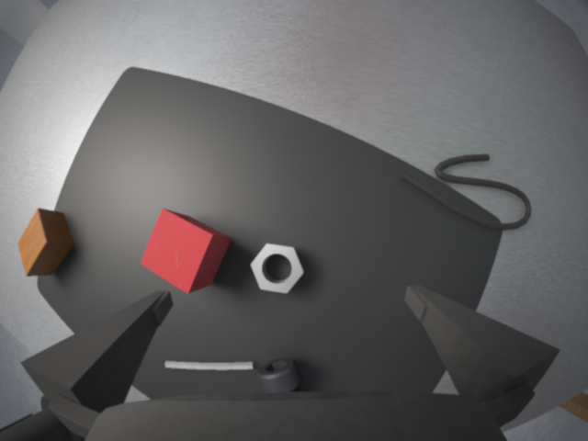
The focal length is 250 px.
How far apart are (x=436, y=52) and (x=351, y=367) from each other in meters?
0.323

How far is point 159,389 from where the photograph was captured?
181 millimetres

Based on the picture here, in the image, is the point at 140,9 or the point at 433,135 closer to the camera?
the point at 433,135

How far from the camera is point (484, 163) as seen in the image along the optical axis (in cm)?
19.0

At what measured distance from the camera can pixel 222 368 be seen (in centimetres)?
17.6

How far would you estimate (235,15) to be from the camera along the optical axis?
221 mm

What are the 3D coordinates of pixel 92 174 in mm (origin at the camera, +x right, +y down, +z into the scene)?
(-214, -49, 207)

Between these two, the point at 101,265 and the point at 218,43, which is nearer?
the point at 101,265

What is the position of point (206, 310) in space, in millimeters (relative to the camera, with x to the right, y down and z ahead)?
(-71, 73, 188)

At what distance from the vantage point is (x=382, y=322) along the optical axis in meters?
0.180

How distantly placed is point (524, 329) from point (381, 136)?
0.816 feet

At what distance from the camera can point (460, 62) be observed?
0.203 meters

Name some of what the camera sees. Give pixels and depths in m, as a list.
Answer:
- cube [185, 251]: 0.151 m
- block [45, 243]: 0.160 m
- nut [262, 269]: 0.174 m

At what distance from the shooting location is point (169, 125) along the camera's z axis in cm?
20.7

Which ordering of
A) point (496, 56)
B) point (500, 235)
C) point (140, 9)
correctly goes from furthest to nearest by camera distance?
point (140, 9) > point (496, 56) > point (500, 235)

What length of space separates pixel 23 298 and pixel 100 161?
0.248 m

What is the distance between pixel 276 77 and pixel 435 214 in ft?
0.605

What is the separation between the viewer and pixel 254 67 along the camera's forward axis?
8.26 inches
